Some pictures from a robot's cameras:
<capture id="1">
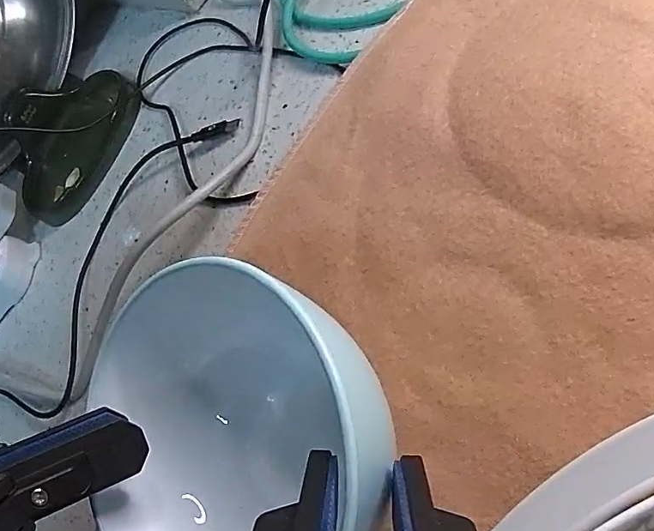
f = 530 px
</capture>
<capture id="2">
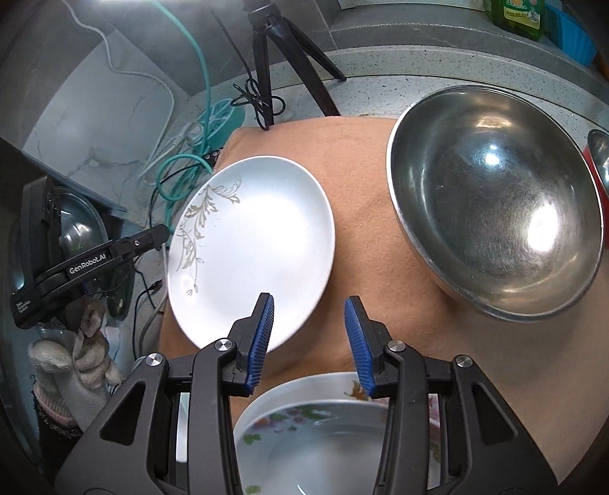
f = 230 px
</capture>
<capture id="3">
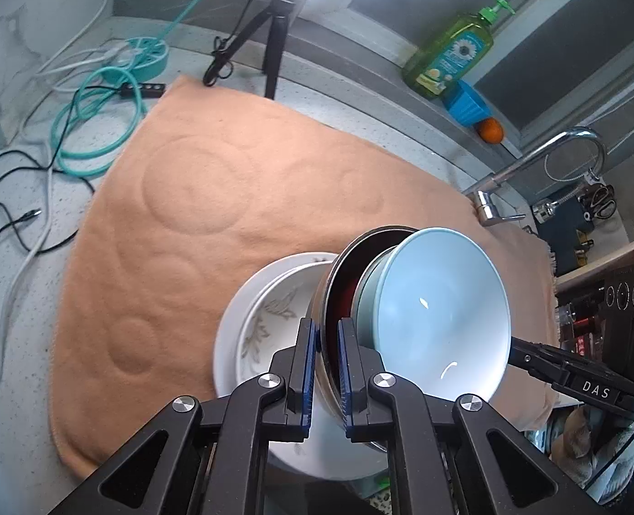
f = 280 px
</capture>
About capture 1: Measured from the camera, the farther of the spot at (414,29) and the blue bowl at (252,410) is the spot at (414,29).
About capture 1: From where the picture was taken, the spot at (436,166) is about 19 cm away.
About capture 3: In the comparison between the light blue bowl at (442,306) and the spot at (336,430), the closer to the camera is the light blue bowl at (442,306).
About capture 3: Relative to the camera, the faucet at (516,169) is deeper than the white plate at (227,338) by 20 cm.
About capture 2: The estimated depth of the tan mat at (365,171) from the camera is 19 cm.
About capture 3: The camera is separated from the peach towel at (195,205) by 24 cm.
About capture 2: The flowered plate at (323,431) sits 12 cm from the camera.
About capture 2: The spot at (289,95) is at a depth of 33 cm.
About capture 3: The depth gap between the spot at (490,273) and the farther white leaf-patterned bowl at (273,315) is 6 cm.
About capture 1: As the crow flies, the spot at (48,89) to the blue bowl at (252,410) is 41 cm.
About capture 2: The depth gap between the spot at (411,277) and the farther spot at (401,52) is 7 cm.
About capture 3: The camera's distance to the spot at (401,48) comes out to 45 cm.
